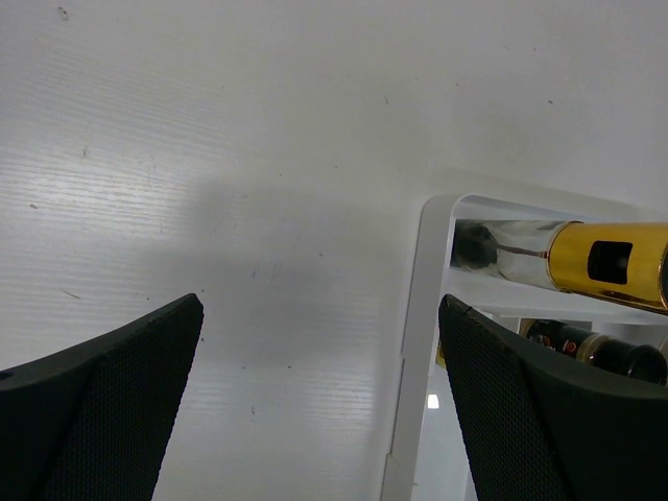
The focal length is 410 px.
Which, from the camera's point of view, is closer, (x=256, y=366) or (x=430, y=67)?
(x=256, y=366)

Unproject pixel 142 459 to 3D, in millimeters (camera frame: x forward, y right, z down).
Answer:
(104, -49, 52)

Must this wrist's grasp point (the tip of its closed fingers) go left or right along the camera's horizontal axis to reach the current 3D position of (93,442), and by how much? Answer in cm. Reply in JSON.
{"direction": "left", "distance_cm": 4.3}

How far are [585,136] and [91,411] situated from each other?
0.428 metres

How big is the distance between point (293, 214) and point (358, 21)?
0.149 meters

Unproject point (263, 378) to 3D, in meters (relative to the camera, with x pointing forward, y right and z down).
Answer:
(0.299, -0.051, 0.090)

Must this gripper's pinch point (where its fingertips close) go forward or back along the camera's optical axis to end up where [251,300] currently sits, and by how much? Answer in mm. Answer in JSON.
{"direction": "forward", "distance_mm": 142}

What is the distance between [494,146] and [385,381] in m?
0.215

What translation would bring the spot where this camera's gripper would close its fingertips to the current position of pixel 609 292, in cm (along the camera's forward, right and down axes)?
(4.7, 13.9, 0.2)

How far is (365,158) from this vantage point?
12.14 inches

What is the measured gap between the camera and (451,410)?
0.350 meters

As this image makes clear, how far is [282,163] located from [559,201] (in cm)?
25.6

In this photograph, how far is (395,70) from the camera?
0.309 metres

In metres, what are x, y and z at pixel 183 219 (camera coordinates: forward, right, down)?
(0.272, -0.100, -0.023)

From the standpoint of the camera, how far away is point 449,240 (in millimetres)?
291

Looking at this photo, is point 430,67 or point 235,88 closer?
point 235,88

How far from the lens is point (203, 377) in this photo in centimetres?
28.5

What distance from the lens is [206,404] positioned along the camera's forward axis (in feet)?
0.944

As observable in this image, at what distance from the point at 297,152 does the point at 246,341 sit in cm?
13.9

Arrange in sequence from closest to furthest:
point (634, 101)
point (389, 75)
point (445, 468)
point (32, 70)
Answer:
point (32, 70) → point (389, 75) → point (445, 468) → point (634, 101)

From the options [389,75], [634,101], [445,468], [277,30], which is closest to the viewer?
[277,30]

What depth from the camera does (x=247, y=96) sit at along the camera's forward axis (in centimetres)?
27.7

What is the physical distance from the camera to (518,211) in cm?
35.5

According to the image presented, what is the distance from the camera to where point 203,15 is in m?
0.264

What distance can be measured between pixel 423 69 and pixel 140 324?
0.289 metres

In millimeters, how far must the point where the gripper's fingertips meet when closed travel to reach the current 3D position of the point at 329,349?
173
